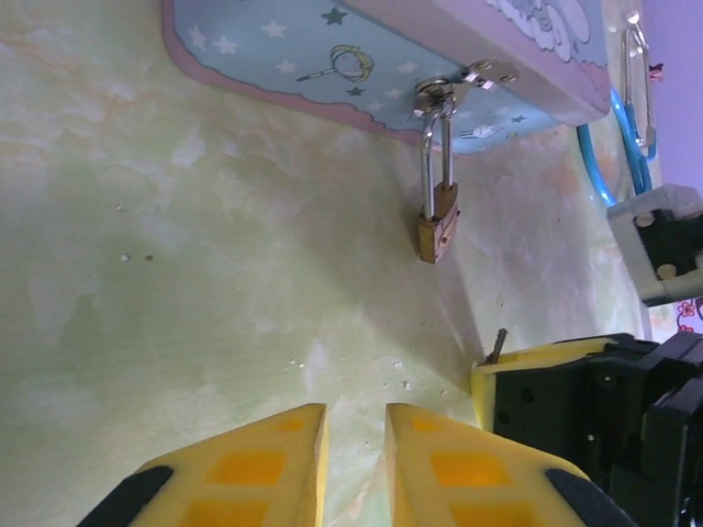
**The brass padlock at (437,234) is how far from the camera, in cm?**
18.8

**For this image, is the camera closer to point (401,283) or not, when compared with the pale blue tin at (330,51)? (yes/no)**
no

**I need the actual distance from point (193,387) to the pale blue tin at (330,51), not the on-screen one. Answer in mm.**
107

